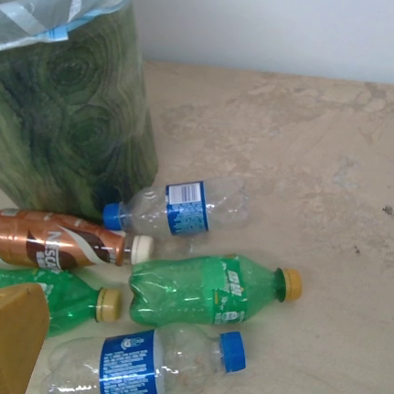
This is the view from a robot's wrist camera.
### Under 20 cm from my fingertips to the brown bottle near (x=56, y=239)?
No.

